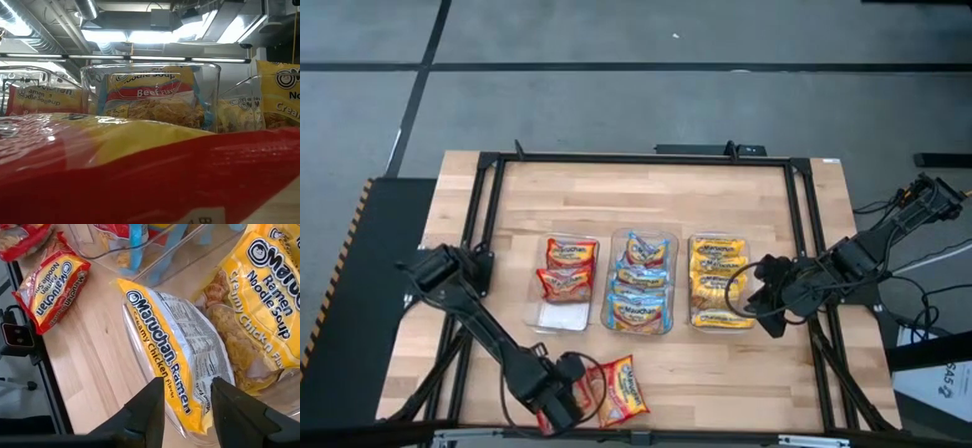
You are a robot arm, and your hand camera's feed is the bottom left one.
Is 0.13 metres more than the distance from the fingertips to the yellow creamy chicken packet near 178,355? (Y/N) Y
